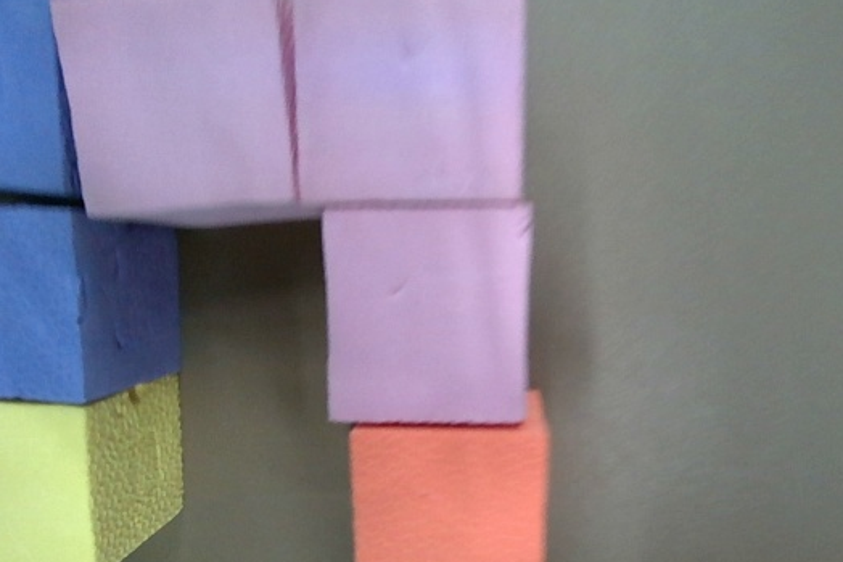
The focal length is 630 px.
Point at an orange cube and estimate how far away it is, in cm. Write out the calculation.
Location: (451, 500)
Edge pixels: (353, 503), (547, 503)
Size in the image = 547 - 353 = 194 px
True size ≈ 5.9 cm
Distance = focal length * true size / size in the image = 630 * 5.9 / 194 = 19.2 cm
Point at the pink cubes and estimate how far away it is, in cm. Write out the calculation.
Location: (423, 303)
Edge pixels: (427, 208), (427, 422)
Size in the image = 422 - 208 = 214 px
True size ≈ 6.2 cm
Distance = focal length * true size / size in the image = 630 * 6.2 / 214 = 18.3 cm
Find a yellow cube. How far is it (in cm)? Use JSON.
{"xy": [76, 472], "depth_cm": 19.2}
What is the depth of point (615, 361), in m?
0.242
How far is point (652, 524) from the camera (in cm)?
25.4
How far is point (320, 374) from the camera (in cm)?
24.5
